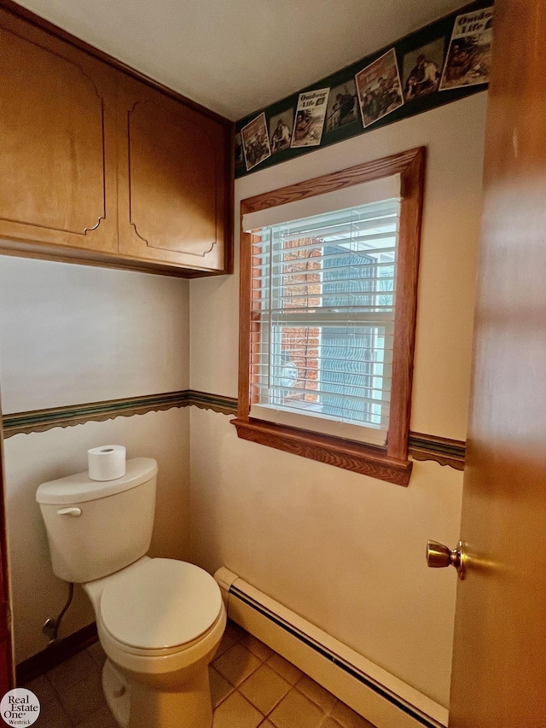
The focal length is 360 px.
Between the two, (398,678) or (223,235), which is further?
(223,235)

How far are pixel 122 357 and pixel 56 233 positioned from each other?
643mm

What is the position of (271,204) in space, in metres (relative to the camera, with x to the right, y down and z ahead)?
(-0.01, -0.65, 1.47)

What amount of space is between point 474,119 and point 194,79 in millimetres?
970

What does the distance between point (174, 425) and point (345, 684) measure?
50.1 inches

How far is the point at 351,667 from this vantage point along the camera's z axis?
1.30 m

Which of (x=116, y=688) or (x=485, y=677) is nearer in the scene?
(x=485, y=677)

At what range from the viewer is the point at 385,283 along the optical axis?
48.4 inches

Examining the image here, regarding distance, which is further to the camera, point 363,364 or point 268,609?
point 268,609

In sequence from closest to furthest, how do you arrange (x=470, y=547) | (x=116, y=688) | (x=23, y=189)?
(x=470, y=547) < (x=23, y=189) < (x=116, y=688)

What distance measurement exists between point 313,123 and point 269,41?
0.28m

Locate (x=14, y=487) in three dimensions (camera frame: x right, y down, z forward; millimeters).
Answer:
(-970, 463, 1358)

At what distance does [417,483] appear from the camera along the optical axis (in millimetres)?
1160

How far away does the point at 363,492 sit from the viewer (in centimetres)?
129

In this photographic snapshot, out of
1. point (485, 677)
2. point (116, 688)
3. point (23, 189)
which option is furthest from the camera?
point (116, 688)

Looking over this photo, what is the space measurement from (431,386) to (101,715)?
5.40ft

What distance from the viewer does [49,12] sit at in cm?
104

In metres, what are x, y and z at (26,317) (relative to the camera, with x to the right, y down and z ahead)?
(-0.92, -0.17, 1.35)

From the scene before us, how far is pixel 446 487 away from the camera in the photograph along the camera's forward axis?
110cm

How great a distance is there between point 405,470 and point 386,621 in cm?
56

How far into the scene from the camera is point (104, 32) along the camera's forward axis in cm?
111

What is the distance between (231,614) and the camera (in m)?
1.69

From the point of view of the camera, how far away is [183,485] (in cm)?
194
